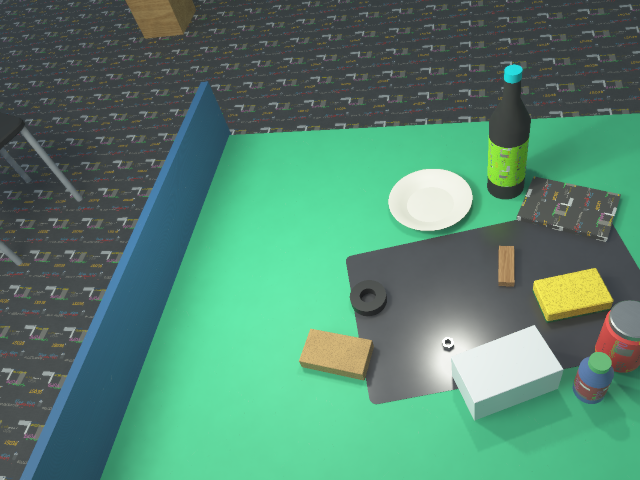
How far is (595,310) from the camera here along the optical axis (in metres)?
0.976

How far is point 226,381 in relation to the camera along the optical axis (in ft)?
3.473

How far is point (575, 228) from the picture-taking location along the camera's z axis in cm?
108.7

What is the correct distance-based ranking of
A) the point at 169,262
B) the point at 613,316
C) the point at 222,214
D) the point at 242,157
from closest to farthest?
the point at 613,316
the point at 169,262
the point at 222,214
the point at 242,157

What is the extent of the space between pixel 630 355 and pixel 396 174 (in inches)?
24.66

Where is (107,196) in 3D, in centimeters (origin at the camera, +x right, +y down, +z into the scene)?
(-96.5, -19.8, 251.7)

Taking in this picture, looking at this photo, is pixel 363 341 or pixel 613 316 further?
pixel 363 341

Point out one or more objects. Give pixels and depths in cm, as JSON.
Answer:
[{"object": "plate", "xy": [430, 199], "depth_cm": 122.2}, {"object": "block", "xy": [506, 266], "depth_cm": 106.5}]

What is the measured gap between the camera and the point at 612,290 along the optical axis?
100.5 centimetres

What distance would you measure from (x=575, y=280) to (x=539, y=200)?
0.708ft

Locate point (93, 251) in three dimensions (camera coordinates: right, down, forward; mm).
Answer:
(-947, 48, 2318)

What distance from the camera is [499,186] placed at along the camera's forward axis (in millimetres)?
1159

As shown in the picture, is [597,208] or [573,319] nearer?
[573,319]

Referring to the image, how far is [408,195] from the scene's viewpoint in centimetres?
124.0

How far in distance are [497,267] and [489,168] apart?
0.698 feet

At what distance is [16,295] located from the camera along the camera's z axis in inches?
88.80

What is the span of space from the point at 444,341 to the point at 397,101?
66.97 inches

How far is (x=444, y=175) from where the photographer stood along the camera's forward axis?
48.73 inches
